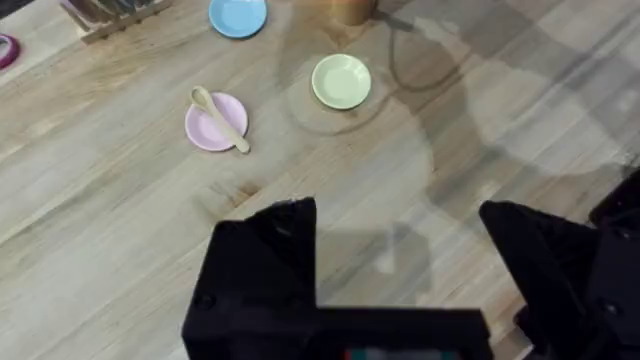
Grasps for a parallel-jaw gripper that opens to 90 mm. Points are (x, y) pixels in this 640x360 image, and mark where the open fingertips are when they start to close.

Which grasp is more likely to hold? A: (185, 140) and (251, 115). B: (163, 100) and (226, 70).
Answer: A

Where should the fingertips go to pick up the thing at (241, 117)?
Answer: [[185, 139], [247, 107]]

